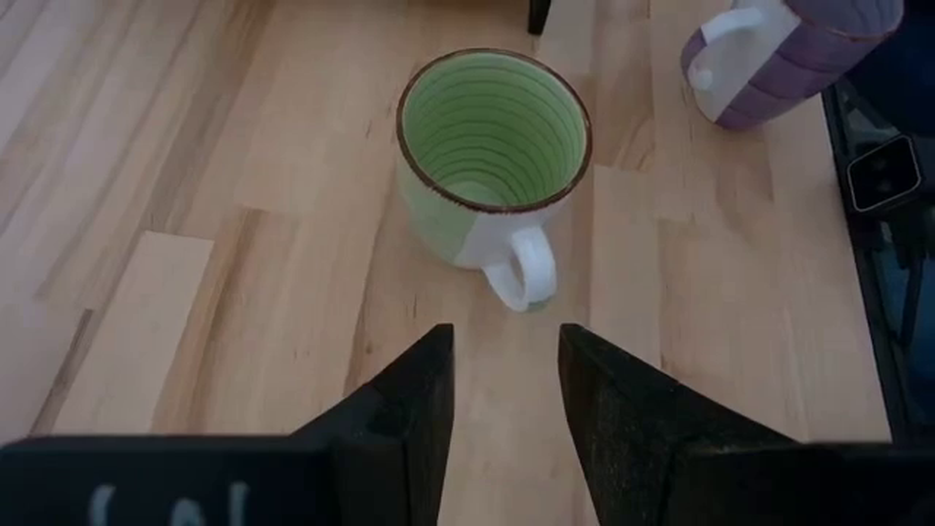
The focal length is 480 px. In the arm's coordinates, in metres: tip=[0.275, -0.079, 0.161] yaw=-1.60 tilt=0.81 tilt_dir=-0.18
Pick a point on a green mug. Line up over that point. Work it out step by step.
Green mug: at (490, 154)
Spot straight below the gripper: (444, 436)
Error right in the image ≈ 0.017 m
Error up in the image ≈ 0.146 m
Image right, in the arm's axes = (cos(yaw), sin(yaw)) = (cos(-1.60), sin(-1.60)) = (-0.029, -1.000)
Image up, in the arm's axes = (-sin(yaw), cos(yaw)) = (1.000, -0.029)
Move = error right × image right + error up × image up = 0.017 × (-0.029, -1.000) + 0.146 × (1.000, -0.029) = (0.146, -0.021) m
Target = tip + move = (0.275, -0.079) + (0.146, -0.021) = (0.421, -0.100) m
Length of the move = √(0.146² + (-0.021)²) = 0.148 m
Lined up already (within 0.02 m)? 0.148 ≥ 0.02, so no
